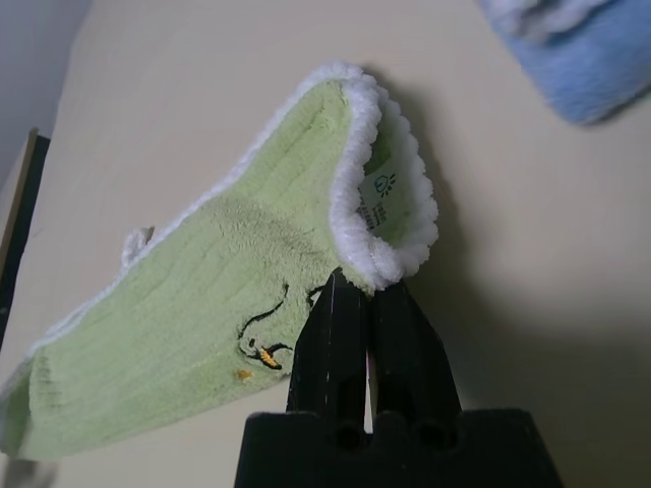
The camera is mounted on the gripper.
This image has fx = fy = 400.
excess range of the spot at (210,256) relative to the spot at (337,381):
120 mm
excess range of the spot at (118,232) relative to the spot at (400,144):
199 mm
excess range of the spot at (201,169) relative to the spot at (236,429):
81 mm
